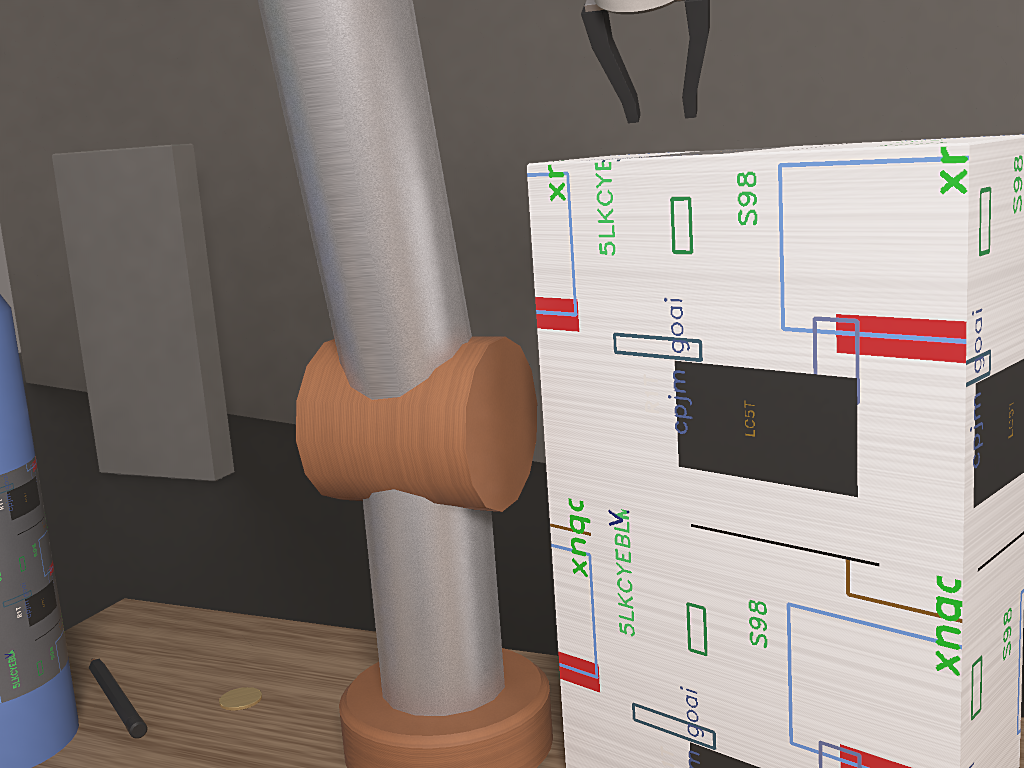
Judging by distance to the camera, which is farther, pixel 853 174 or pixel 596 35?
pixel 596 35

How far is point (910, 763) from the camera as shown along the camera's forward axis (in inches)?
16.48

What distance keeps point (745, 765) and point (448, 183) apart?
9.891ft

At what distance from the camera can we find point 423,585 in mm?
531

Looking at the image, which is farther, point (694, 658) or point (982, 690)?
point (694, 658)

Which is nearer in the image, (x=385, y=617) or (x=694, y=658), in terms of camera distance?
(x=694, y=658)

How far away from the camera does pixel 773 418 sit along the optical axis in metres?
0.428

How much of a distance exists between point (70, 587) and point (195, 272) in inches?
40.96

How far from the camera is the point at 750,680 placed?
460mm

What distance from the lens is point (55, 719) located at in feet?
1.982

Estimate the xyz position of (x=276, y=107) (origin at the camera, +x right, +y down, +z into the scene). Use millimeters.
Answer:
(-776, -911, 3780)

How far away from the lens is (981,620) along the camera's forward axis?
40.7 cm

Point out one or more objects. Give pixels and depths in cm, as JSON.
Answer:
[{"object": "coin", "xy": [240, 698], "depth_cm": 64.7}]

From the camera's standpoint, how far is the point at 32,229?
491.1 cm

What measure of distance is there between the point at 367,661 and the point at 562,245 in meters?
0.323

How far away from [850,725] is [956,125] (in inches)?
89.64

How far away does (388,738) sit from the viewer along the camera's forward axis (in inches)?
20.91

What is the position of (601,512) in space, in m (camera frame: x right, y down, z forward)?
(0.039, 0.056, 0.497)
